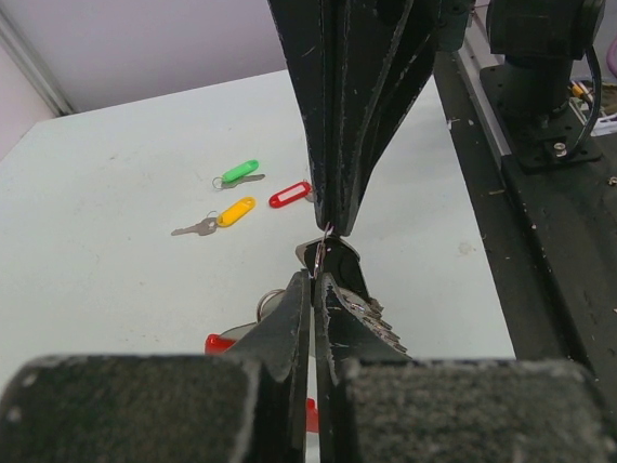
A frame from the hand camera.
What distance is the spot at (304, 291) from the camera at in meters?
About 0.119 m.

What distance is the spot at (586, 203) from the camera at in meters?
About 0.349 m.

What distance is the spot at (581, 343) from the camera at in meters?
About 0.275 m.

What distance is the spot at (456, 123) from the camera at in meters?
About 0.492 m.

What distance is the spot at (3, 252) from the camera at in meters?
About 0.521 m.

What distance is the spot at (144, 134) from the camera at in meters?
About 0.648 m.

